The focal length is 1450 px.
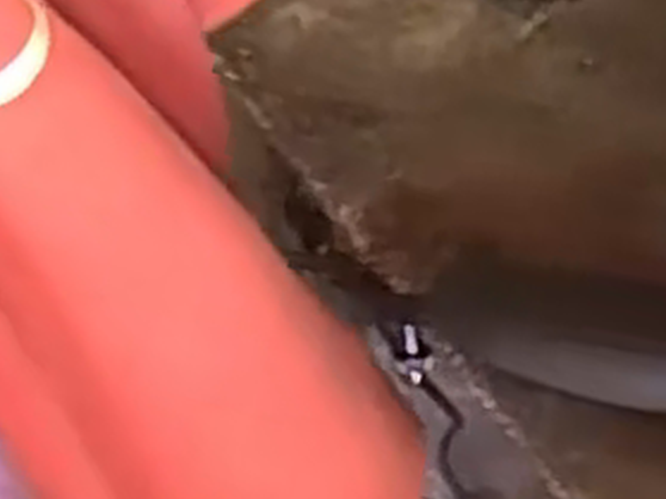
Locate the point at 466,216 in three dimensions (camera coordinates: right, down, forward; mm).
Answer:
(53, -13, 571)

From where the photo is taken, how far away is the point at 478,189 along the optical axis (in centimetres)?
57.7

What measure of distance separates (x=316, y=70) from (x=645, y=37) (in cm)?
14.2

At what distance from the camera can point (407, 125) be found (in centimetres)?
59.7

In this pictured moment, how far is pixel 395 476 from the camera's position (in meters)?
0.37

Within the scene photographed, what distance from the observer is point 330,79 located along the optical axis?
0.61 meters

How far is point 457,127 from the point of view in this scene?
0.59m

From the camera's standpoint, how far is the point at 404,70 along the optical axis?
0.61m

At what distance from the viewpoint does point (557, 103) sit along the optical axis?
59.8cm

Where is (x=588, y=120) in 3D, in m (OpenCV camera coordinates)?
(0.106, -0.053, 0.592)

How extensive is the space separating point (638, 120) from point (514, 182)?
2.34 inches

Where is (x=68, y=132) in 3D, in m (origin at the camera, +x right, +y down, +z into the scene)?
(-0.040, -0.018, 0.225)

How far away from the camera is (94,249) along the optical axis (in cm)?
24.0

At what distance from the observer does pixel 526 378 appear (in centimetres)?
52.8
